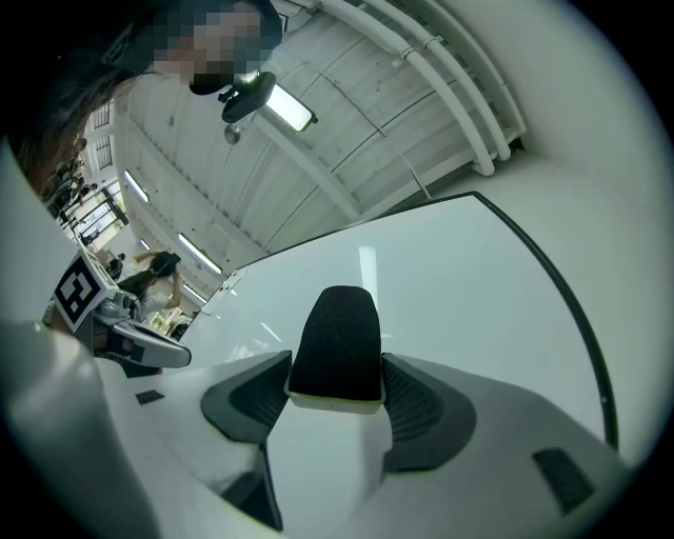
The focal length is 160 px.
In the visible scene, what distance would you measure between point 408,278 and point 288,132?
5.780ft

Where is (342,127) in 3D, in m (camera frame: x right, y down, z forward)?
(0.055, -1.311, 1.148)

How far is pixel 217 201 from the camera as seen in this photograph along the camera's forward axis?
6.894ft

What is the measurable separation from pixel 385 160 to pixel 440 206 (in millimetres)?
1278

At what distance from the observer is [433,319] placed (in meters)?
0.173

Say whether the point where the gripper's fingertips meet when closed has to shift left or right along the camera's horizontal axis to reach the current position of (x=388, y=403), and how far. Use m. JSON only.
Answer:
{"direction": "right", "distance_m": 0.040}

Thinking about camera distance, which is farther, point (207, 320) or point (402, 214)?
point (207, 320)

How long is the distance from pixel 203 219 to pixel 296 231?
208.1cm

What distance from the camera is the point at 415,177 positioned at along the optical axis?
3.678 feet

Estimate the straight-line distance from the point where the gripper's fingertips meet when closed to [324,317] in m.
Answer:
0.021

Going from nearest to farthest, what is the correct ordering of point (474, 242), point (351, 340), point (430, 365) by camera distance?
point (430, 365)
point (351, 340)
point (474, 242)

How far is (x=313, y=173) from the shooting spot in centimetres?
132.8

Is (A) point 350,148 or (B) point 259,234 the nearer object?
(A) point 350,148

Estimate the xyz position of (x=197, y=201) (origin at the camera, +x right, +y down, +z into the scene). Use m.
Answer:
(-2.321, -1.176, 2.009)

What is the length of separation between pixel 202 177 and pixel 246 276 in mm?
2558

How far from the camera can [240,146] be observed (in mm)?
1427

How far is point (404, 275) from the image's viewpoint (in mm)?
249

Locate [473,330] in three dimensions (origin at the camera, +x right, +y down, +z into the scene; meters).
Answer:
(0.150, 0.064, 0.137)

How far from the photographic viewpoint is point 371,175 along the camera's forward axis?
1.401 meters

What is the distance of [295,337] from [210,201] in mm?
3104

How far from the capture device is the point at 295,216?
1.978 metres

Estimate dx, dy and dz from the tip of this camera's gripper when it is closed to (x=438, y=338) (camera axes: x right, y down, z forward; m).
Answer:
(0.122, 0.022, 0.047)

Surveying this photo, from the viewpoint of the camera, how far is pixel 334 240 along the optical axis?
49.0 cm

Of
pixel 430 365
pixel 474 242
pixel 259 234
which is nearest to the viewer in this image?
pixel 430 365

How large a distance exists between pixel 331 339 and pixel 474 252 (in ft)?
0.847

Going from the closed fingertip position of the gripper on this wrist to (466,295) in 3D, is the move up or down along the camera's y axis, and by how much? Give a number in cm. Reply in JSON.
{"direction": "up", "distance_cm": 2.3}

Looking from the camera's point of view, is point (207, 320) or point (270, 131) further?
point (270, 131)
